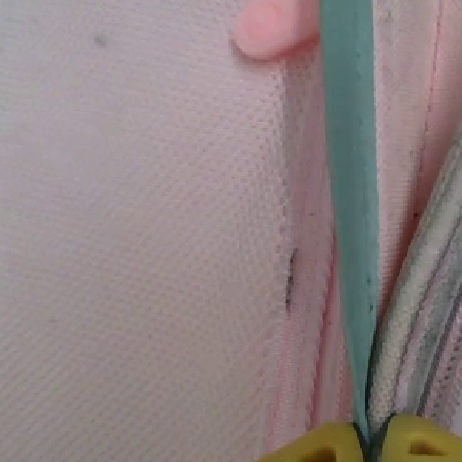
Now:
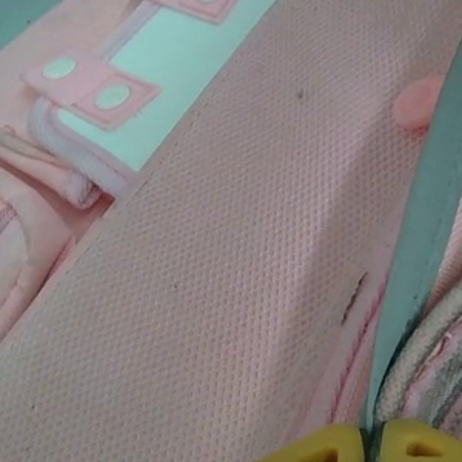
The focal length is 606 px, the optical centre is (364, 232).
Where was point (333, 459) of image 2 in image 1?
on the gripper
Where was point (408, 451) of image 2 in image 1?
on the gripper
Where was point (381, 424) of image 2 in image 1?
on the gripper
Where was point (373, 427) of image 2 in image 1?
on the gripper
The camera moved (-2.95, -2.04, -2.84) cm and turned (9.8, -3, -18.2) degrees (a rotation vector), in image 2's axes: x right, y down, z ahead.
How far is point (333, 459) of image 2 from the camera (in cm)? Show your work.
In image 1: it moves with the camera, so can't triangulate
Estimated depth ≈ 8.0 cm
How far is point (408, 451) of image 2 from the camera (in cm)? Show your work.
In image 1: it moves with the camera, so can't triangulate
Estimated depth ≈ 8.0 cm
